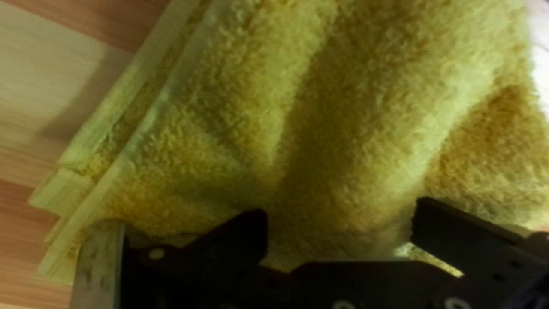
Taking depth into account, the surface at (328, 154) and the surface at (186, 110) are 2 inches apart.
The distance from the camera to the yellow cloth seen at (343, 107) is 4 inches.
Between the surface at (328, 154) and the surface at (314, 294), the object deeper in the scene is the surface at (328, 154).
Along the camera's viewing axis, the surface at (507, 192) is 5 inches out.
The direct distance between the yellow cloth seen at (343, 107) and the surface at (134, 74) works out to 3 inches.
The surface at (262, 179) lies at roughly 5 inches from the camera.
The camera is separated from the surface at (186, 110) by 4 inches.
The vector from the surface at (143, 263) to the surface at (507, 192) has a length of 5 inches.
